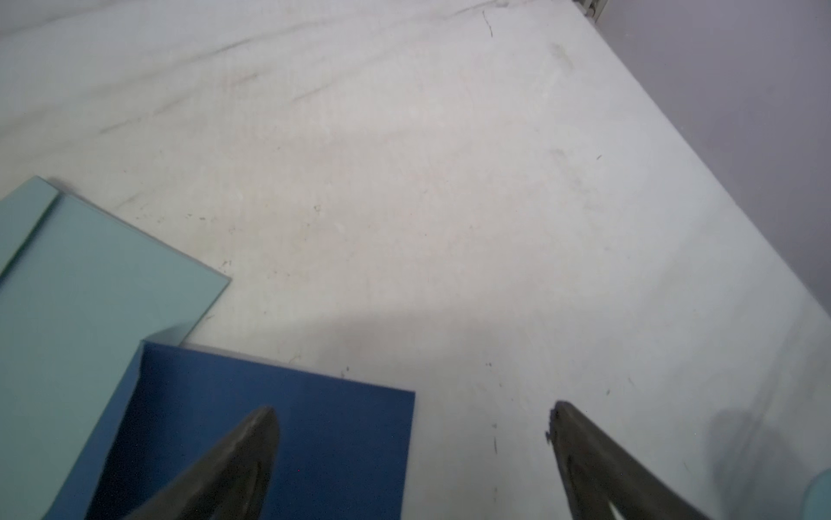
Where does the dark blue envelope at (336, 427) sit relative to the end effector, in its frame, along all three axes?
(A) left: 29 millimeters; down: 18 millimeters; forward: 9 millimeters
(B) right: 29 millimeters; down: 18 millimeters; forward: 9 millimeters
A
